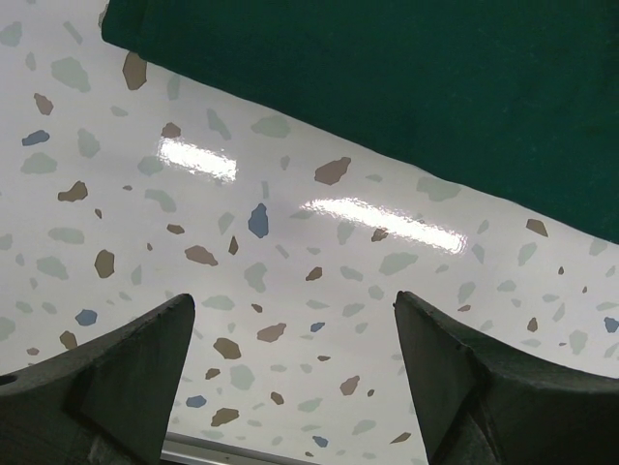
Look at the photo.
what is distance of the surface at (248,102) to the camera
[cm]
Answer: Maybe 20cm.
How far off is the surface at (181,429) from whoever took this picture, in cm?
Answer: Looks like 30cm.
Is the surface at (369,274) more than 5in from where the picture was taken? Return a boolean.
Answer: True
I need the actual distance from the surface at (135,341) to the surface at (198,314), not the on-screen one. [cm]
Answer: About 16cm.
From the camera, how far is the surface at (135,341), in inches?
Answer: It's 4in away.
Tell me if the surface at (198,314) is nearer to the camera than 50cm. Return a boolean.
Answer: True
